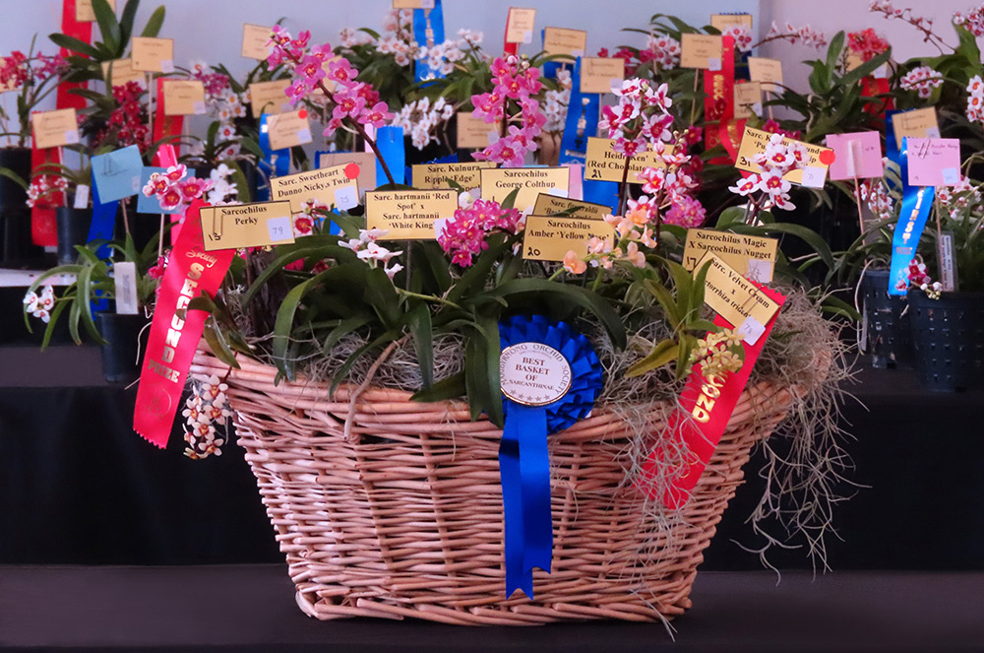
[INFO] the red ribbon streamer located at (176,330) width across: 5 cm
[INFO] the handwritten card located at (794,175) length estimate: 10 cm
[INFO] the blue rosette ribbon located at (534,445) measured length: 25 cm
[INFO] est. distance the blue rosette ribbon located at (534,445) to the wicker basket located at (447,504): 11 cm
